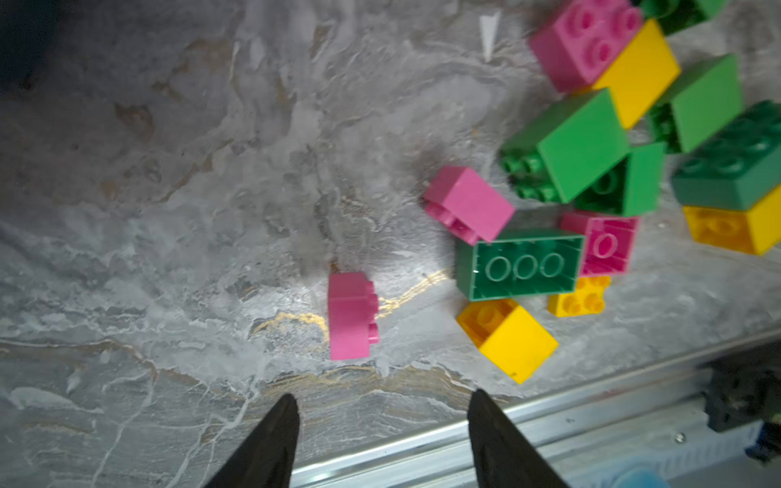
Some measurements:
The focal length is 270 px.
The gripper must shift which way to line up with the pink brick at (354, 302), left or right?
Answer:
left
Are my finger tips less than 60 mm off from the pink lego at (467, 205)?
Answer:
no
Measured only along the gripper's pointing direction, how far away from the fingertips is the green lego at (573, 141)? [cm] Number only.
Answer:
6.9
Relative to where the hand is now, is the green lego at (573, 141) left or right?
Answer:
right
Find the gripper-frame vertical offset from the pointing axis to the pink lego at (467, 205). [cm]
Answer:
up: 4.9
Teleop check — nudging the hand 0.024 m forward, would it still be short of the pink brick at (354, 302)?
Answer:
yes
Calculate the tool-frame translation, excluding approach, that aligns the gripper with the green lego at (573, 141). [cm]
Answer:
right: 8.9; up: 7.4
